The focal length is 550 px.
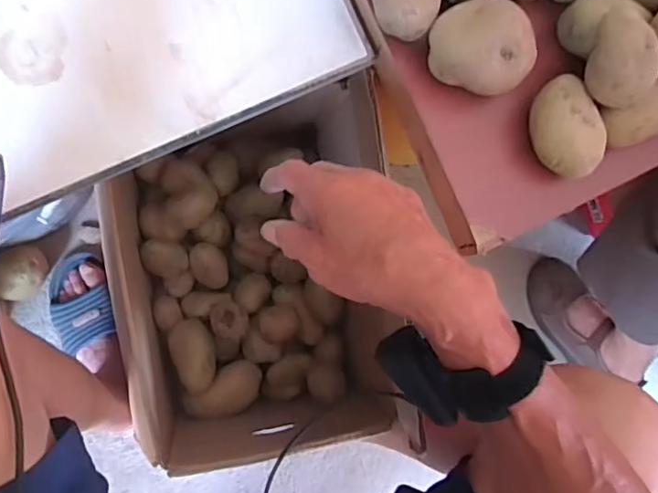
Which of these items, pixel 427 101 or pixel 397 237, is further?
pixel 427 101

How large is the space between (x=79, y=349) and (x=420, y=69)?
0.56 meters

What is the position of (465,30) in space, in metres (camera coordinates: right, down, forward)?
(0.099, -0.158, 0.426)

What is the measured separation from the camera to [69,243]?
77.4 cm

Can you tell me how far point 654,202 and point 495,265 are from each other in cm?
30.0

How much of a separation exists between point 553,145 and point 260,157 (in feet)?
1.37

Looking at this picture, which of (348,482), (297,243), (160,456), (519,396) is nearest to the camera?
(519,396)

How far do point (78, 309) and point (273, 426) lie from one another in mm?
318

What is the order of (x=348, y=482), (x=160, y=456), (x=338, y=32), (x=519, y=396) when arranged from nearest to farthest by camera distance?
(x=519, y=396)
(x=338, y=32)
(x=160, y=456)
(x=348, y=482)

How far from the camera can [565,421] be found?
1.092 feet

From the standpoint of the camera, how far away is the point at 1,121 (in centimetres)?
40.0

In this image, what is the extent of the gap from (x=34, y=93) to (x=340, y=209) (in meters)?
0.26

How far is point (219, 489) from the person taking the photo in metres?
0.81

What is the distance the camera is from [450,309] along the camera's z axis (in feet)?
1.04

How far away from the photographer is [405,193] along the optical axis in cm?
37.2

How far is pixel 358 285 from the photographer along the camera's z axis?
1.111 feet

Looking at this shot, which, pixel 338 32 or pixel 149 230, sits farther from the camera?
pixel 149 230

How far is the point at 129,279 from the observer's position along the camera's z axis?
57.8 cm

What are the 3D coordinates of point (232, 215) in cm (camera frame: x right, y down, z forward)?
(-13.4, -4.3, 75.8)

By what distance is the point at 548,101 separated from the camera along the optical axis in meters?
0.46

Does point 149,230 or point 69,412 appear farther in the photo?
point 149,230

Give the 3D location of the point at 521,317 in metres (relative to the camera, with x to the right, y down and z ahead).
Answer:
(0.316, 0.119, 0.945)

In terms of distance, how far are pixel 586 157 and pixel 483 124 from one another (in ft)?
0.27
